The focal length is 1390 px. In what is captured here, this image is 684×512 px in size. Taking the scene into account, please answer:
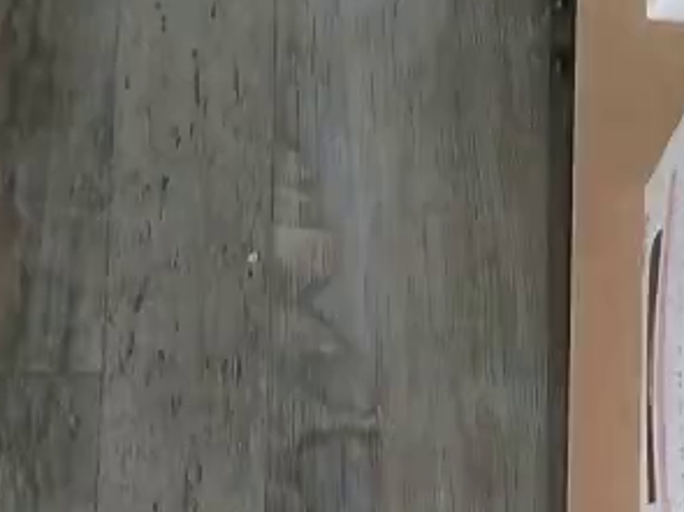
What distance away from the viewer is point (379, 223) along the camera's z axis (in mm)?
481

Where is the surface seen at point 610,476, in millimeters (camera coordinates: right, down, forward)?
(76, 62, 389)

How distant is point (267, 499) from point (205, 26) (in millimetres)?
165

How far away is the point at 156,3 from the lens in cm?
50.1

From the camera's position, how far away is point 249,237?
0.481 metres

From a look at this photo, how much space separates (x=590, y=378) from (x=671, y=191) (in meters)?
0.074

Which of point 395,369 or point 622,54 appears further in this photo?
point 395,369

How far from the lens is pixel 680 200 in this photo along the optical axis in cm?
32.4

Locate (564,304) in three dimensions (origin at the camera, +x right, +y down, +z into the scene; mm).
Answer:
(76, 16, 471)

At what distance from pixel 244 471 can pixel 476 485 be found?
0.077 m

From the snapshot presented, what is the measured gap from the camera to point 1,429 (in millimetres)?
470

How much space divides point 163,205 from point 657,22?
0.578 ft

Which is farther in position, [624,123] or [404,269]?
[404,269]

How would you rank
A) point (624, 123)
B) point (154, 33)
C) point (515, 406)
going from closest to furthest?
1. point (624, 123)
2. point (515, 406)
3. point (154, 33)

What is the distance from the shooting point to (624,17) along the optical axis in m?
0.418

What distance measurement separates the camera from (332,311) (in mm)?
474

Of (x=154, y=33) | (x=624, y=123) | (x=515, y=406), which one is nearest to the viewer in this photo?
(x=624, y=123)

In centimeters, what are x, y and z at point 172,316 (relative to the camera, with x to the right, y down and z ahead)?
(-5.7, 2.0, 47.6)

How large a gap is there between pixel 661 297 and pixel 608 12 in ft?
0.376

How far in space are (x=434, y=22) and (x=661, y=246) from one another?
0.572ft

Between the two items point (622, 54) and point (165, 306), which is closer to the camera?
point (622, 54)

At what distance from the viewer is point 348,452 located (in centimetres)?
46.4

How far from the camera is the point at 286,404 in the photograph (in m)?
0.468
